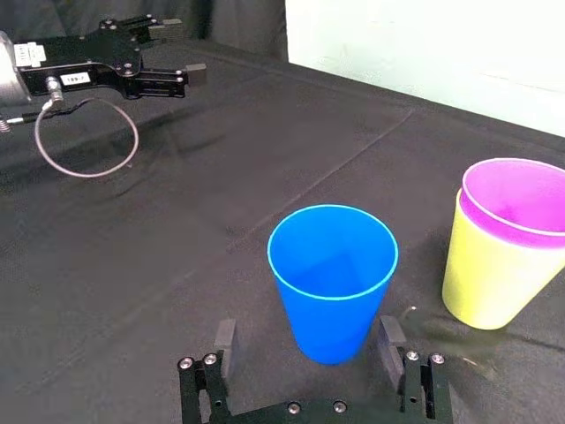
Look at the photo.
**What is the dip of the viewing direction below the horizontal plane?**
approx. 41 degrees

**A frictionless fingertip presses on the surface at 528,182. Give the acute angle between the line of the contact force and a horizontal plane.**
approx. 9 degrees

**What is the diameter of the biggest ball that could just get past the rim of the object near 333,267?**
approx. 61 mm

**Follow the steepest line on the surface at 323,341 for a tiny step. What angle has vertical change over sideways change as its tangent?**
approx. 83 degrees

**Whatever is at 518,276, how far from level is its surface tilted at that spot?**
approx. 83 degrees

